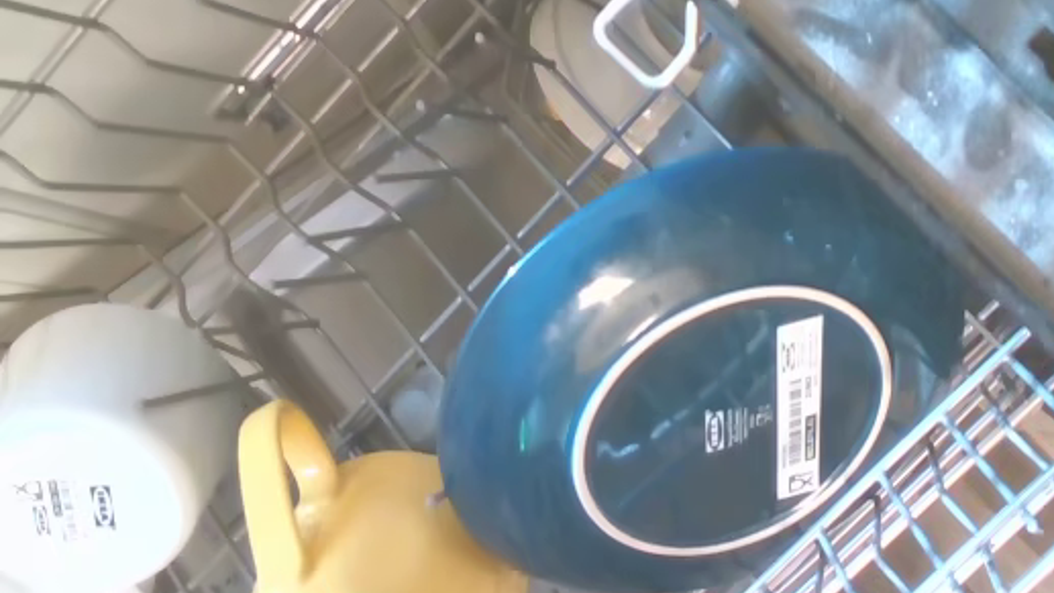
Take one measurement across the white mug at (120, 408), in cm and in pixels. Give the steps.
True size ≈ 11.7 cm
Endpoints: (84, 592), (140, 308)
Size in the image = √((140 - 84)² + (592 - 308)²) = 289 px
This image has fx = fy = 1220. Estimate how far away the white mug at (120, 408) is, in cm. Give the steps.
Distance = focal length × true size / size in the image = 1220 × 11.7 / 289 = 49.4 cm
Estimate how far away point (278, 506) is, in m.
0.449
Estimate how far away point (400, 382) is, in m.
0.546
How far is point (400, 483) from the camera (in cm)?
48.6
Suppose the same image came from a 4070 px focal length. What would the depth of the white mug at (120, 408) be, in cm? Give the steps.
Distance = focal length × true size / size in the image = 4070 × 11.7 / 289 = 164.8 cm
